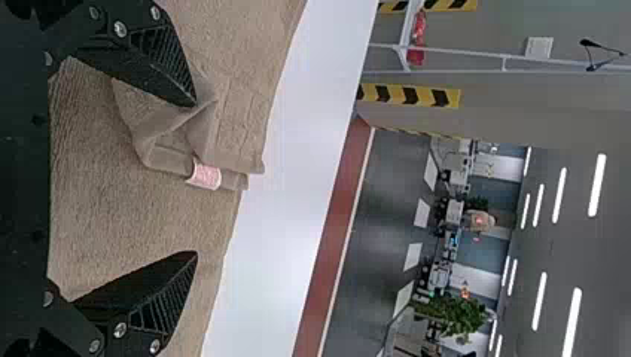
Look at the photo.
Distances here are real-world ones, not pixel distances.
Between the point at (360, 304) and the point at (567, 182), the distance is 5.63 m.
From the viewpoint of this photo, the point at (475, 304) is 8.67 m away.
The camera is separated from the point at (414, 87) by 2.09 m.
